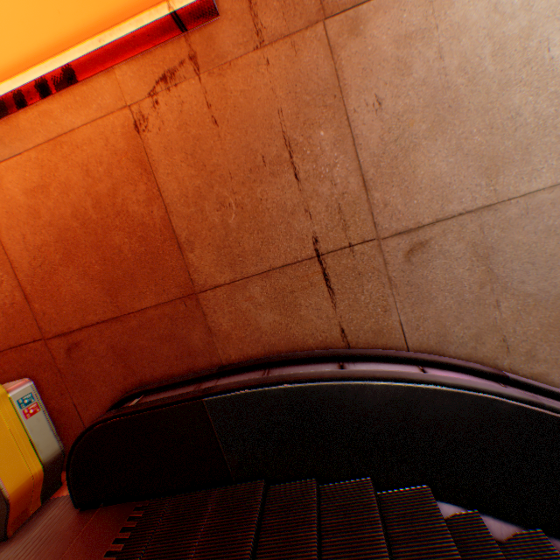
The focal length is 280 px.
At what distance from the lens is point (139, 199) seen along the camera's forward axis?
2205mm

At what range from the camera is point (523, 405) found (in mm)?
1645

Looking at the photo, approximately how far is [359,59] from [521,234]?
1.63 m

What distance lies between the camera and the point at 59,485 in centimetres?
253

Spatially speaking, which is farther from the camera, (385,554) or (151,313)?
(151,313)

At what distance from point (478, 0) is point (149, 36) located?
2.11 m

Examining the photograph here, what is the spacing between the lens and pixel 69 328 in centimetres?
249

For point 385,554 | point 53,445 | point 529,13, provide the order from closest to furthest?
point 385,554, point 529,13, point 53,445

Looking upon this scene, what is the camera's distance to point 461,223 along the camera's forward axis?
1971 mm

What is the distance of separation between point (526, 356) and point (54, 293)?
3843 millimetres

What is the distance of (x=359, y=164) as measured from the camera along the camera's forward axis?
1.98 metres

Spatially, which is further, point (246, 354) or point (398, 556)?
point (246, 354)

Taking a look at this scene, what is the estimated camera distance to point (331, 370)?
181cm

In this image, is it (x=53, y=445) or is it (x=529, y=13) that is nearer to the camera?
(x=529, y=13)

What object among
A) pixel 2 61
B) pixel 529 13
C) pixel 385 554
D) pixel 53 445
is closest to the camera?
pixel 385 554

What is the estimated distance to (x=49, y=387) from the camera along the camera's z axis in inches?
104

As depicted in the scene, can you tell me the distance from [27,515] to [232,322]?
225 cm

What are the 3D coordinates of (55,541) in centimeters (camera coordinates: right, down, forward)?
(-155, 180, 193)

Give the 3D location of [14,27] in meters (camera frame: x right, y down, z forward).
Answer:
(-1.79, -1.71, 1.89)

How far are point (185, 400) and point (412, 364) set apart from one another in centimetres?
161

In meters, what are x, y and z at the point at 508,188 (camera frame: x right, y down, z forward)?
(1.55, -0.62, 1.90)

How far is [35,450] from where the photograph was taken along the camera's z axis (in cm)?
228

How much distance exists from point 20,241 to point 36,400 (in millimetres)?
1367
